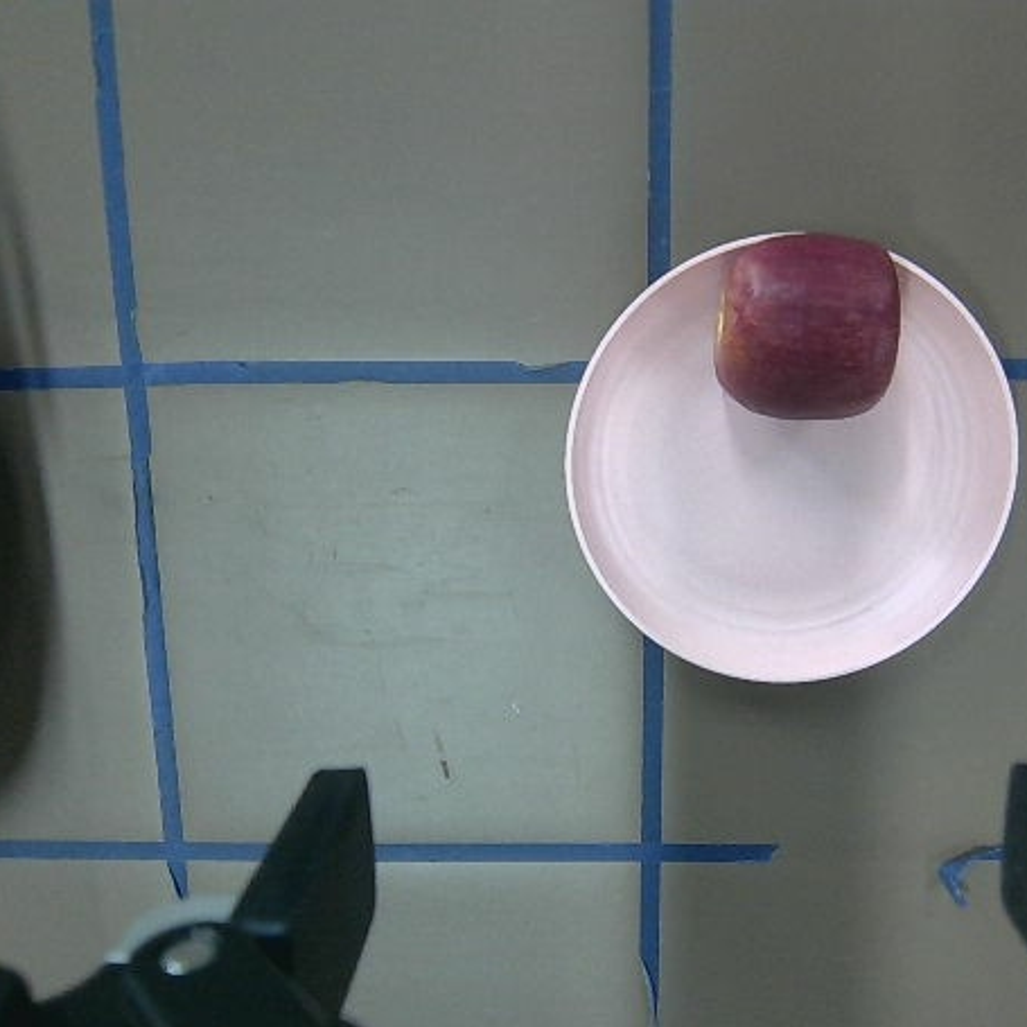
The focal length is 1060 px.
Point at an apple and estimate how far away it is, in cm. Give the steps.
Location: (809, 317)
Opposite edges: (799, 419), (817, 235)
Apparent size = sqrt((817 - 799)**2 + (419 - 235)**2) = 185 px
Actual size ~ 7.1 cm
Depth = focal length * actual size / apparent size = 1060 * 7.1 / 185 = 40.7 cm
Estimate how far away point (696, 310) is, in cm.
45.8
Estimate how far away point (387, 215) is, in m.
0.465
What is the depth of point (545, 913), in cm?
53.3
